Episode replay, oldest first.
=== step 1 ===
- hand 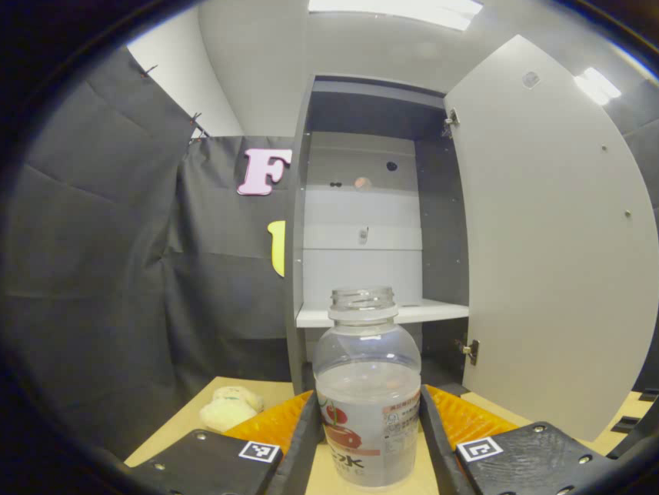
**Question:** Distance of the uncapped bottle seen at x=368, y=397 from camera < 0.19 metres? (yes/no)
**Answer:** Yes

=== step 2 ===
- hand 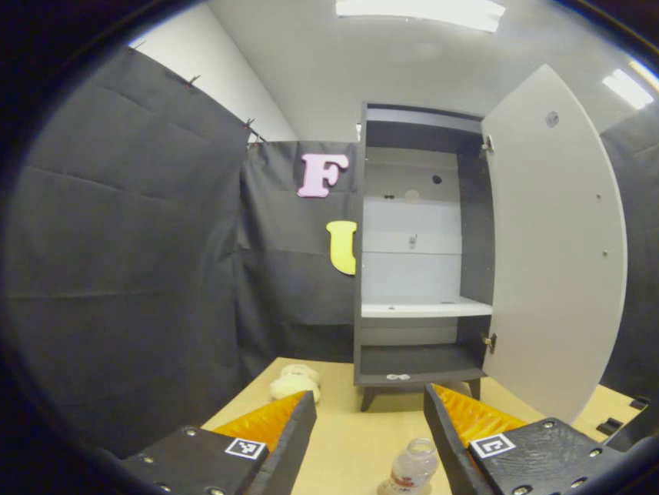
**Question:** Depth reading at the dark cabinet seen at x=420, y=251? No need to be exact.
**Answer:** It's 0.83 metres away.

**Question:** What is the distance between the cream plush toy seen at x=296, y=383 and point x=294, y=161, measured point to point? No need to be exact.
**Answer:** Roughly 1.38 metres.

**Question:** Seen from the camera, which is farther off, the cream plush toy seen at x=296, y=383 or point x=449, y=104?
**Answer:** Point x=449, y=104 is more distant.

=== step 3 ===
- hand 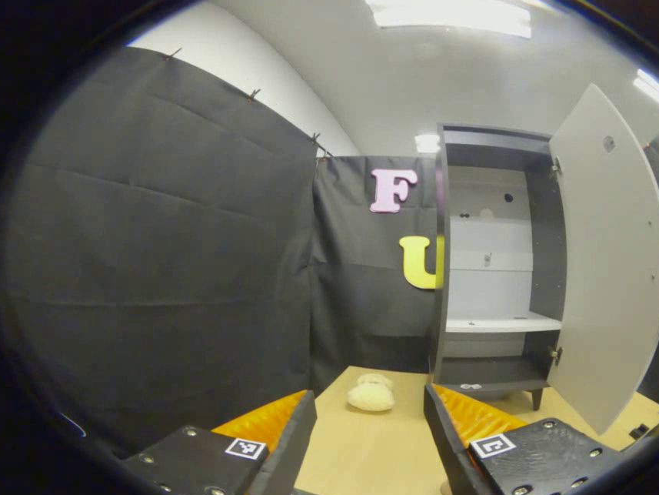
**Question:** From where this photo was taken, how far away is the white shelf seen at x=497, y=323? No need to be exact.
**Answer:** 0.52 metres from the camera.

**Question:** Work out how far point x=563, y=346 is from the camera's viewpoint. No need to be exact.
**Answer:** It's about 0.36 metres away.

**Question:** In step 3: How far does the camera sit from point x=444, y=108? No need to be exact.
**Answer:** The camera is 2.12 metres from point x=444, y=108.

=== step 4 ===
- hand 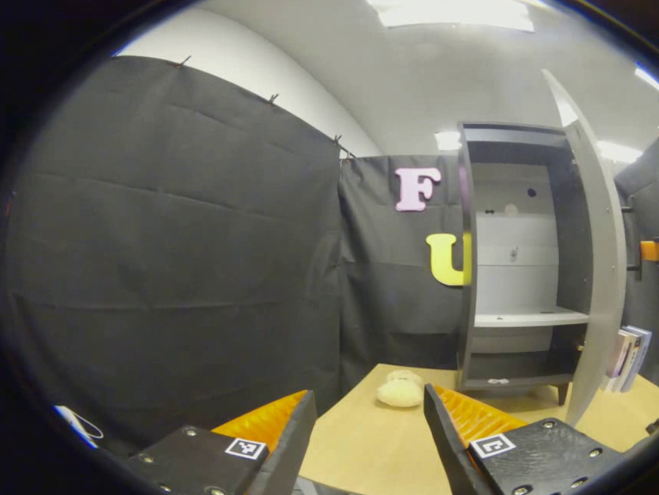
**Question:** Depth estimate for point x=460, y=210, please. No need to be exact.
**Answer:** Point x=460, y=210 sits about 1.28 metres away.

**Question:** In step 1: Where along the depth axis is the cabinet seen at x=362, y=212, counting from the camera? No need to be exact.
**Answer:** About 0.75 metres from the camera.

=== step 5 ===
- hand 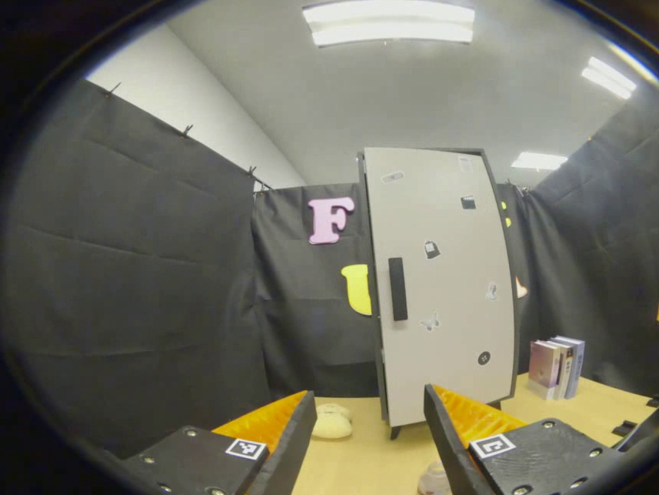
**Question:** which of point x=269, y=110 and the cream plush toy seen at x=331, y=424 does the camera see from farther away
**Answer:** I'd go with point x=269, y=110.

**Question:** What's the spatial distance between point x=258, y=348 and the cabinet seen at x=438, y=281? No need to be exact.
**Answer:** It comes to 1.07 metres.

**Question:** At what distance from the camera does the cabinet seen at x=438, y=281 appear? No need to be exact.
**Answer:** Somewhere near 0.52 metres.

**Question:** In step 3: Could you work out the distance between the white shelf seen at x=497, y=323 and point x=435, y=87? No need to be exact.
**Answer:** Around 2.50 metres, point to point.

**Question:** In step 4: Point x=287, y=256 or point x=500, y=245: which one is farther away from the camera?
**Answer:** Looks like point x=287, y=256.

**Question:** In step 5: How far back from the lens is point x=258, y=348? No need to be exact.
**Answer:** Close to 1.19 metres.

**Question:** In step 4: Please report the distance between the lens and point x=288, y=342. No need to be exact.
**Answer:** That's 1.01 metres.

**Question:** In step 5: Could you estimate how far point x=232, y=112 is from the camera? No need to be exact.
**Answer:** Somewhere near 1.86 metres.

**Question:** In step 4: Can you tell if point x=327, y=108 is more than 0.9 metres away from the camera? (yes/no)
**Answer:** Yes

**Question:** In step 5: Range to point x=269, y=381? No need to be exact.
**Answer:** Roughly 1.14 metres.

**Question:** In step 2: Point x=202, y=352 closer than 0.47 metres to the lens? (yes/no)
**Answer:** No

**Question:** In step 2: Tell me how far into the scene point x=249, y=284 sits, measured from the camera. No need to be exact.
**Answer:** Point x=249, y=284 sits about 1.22 metres away.

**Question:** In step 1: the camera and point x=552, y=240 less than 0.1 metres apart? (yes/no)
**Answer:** No

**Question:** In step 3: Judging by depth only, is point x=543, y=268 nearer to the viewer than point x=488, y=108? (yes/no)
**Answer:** Yes

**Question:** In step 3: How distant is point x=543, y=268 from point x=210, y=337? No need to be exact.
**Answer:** Somewhere around 1.21 metres.

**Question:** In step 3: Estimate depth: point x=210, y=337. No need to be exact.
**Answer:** That's 0.78 metres.

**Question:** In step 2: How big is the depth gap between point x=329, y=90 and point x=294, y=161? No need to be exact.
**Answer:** Point x=329, y=90 is 0.74 metres farther back.

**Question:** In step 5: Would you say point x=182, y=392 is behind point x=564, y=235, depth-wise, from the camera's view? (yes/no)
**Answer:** No

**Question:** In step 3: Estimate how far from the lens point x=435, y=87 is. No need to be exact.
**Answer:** Roughly 1.79 metres.

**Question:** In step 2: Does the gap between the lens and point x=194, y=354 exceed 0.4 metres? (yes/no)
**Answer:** Yes

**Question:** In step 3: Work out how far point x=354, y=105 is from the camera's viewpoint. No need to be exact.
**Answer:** Somewhere near 2.41 metres.

